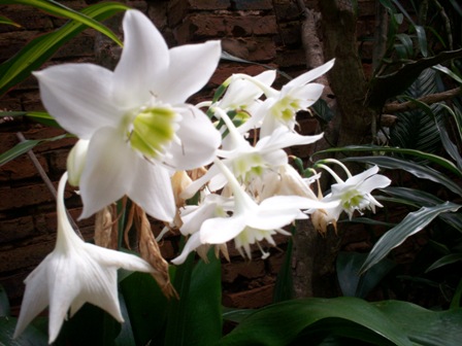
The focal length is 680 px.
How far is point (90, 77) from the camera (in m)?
0.279
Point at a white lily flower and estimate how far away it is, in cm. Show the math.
Pixel: (135, 117)
Edges: (119, 198), (150, 21)
Apparent size = √((150 − 119)² + (198 − 21)²) = 180 px
Real size ≈ 7.6 cm
Depth = focal length × real size ÷ apparent size = 680 × 7.6 ÷ 180 = 28.7 cm
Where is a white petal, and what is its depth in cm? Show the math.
Pixel: (139, 61)
Edges: (131, 107), (144, 15)
Apparent size = √((144 − 131)² + (107 − 15)²) = 93 px
Real size ≈ 3.9 cm
Depth = focal length × real size ÷ apparent size = 680 × 3.9 ÷ 93 = 28.5 cm
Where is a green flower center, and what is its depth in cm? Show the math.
Pixel: (153, 131)
Edges: (138, 150), (169, 108)
Apparent size = √((169 − 138)² + (150 − 108)²) = 52 px
Real size ≈ 2.3 cm
Depth = focal length × real size ÷ apparent size = 680 × 2.3 ÷ 52 = 30.1 cm
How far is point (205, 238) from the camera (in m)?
0.291
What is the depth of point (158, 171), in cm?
29.9
